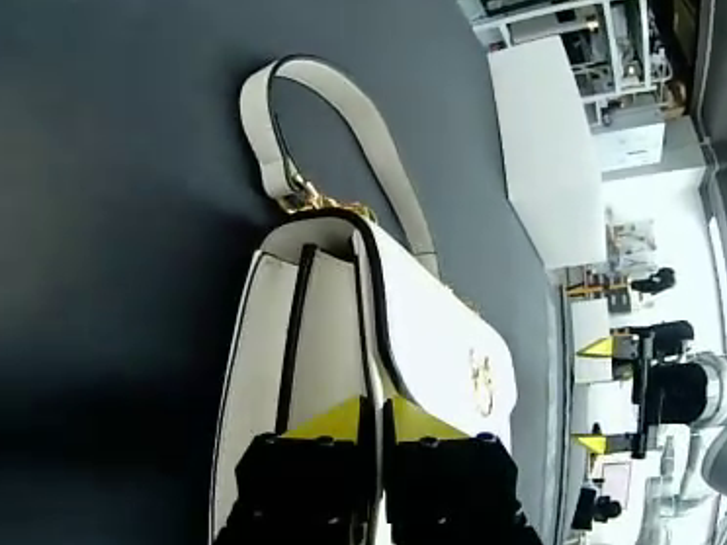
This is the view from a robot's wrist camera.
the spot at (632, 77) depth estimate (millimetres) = 3035
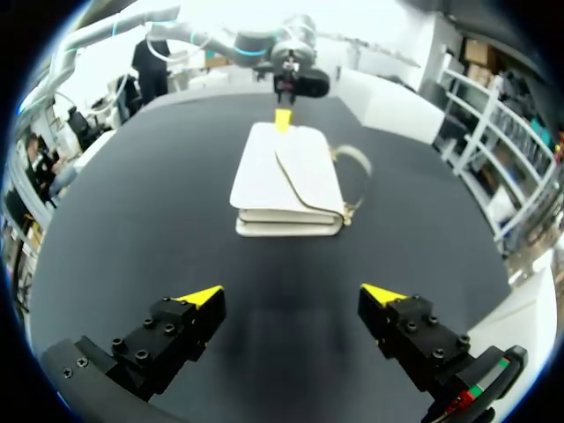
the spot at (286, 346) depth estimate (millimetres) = 160
